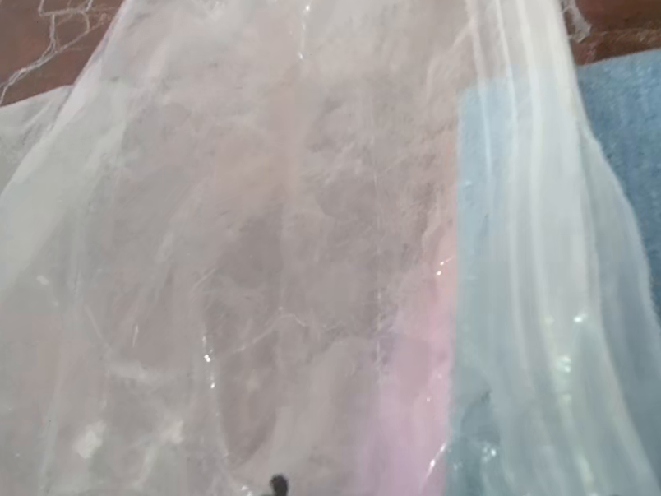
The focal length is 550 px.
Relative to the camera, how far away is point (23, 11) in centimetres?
44.6

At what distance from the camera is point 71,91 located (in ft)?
1.29

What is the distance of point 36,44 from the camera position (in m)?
0.43

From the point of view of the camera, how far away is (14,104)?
0.42m
